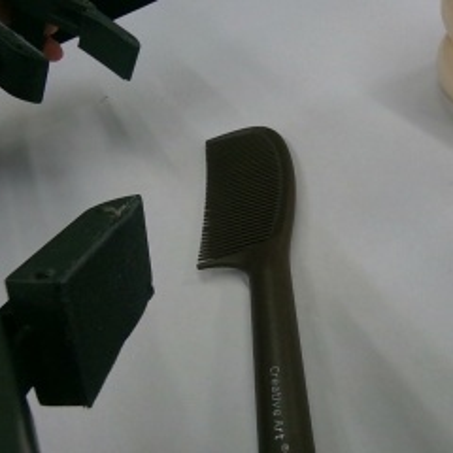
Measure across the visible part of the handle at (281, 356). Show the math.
Physical span: about 1.6 cm
Opposite edges: (255, 358), (300, 355)
Span in the image = sqrt((300 - 255)^2 + (358 - 355)^2) = 45 px
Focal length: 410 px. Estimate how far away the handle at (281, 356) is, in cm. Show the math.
Distance = focal length * physical span / span in the image = 410 * 1.6 / 45 = 14.6 cm
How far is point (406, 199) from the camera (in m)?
0.20
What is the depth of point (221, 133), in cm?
26.9
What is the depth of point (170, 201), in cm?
23.8
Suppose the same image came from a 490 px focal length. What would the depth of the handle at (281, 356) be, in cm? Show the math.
Distance = focal length * physical span / span in the image = 490 * 1.6 / 45 = 17.4 cm
